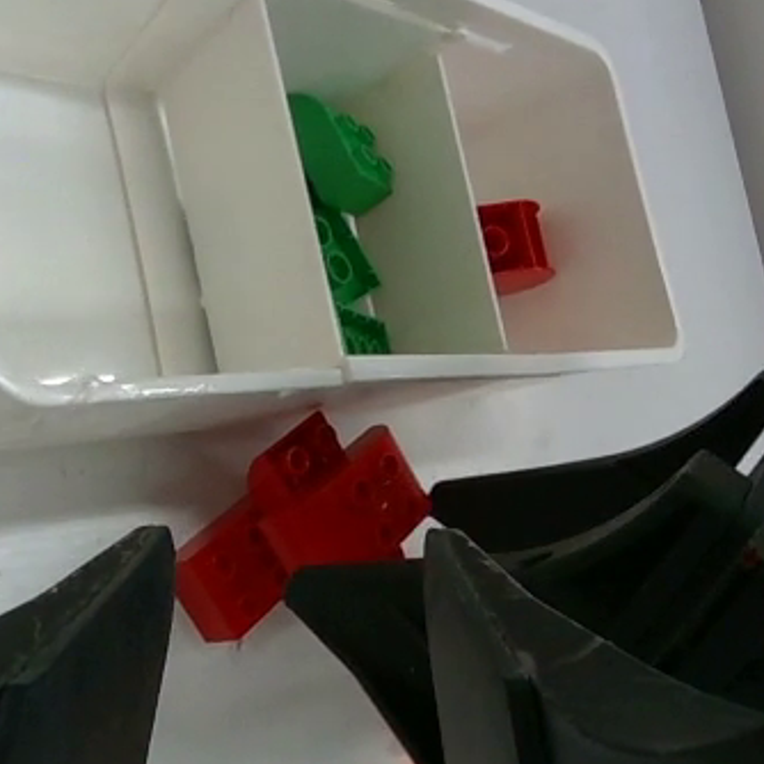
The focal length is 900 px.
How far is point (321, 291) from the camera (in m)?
0.271
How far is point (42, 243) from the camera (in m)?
0.285
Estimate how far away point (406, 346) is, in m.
0.361
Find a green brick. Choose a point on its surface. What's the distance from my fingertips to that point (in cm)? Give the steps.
Where the fingertips would meet: pixel (310, 547), depth ≈ 14.9 cm
Green brick: pixel (348, 174), depth ≈ 33.6 cm
Ahead = object depth - fingertip depth = 33.6 - 14.9 = 18.7 cm
Right of the fingertips ≈ 0.7 cm
Down from the fingertips ≈ -12.0 cm
Total distance = sqrt(ahead^2 + right^2 + down^2) = sqrt(18.7^2 + 0.7^2 + (-12.0)^2) = 22.2 cm
